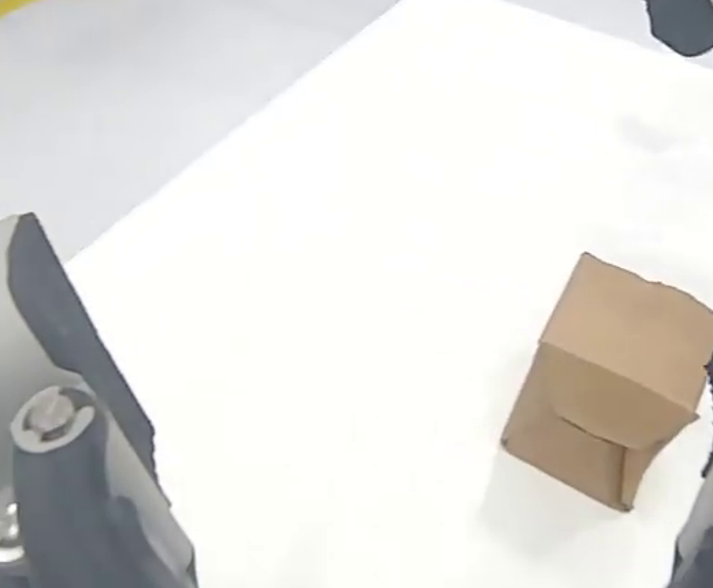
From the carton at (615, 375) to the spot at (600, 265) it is 0.076 metres.
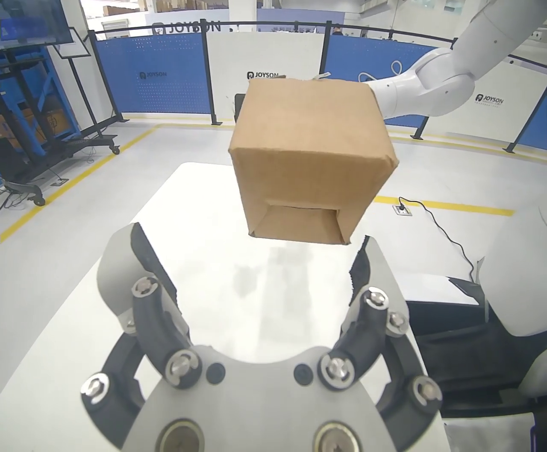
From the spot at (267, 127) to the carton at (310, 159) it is 0.028 metres.
